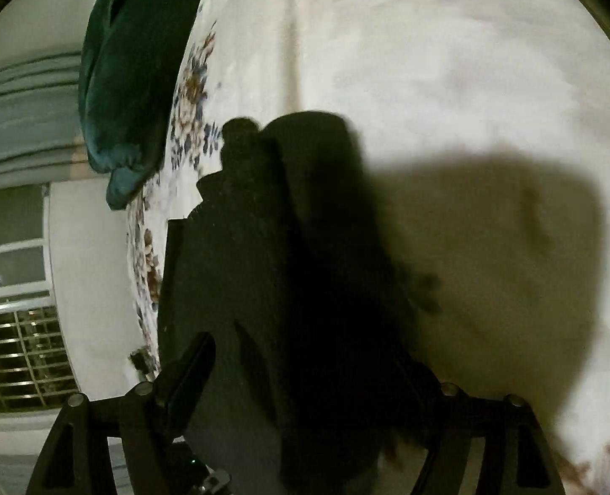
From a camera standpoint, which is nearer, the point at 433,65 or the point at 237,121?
the point at 433,65

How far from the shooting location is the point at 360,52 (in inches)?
3.60

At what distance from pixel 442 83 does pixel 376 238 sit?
2.63 inches

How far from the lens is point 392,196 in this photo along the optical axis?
0.094m

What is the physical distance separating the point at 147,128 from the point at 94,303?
111.7cm

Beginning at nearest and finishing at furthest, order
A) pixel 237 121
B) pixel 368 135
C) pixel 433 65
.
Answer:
pixel 433 65, pixel 368 135, pixel 237 121

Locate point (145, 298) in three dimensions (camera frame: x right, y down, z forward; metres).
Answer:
(-0.471, 0.144, 0.653)

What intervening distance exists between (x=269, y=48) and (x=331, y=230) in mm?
142

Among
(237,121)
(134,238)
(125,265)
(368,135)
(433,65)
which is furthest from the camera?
(125,265)

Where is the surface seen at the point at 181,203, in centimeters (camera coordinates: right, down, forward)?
(-15.9, -5.9, 30.8)

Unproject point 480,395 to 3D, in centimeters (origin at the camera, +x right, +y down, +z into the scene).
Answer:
(6.4, 5.1, 6.6)

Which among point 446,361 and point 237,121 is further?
point 237,121

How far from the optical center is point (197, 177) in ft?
0.834

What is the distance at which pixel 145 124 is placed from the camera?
32.8 cm

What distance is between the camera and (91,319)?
94.3cm

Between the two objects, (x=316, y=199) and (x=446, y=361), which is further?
(x=316, y=199)

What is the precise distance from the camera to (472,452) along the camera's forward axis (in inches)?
2.47

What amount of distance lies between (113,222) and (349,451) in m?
1.451

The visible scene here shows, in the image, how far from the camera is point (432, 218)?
83 mm

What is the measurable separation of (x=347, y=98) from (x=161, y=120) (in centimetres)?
39.3

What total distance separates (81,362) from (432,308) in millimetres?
1524

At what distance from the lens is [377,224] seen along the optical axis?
10.0 cm

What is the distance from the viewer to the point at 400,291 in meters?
0.094
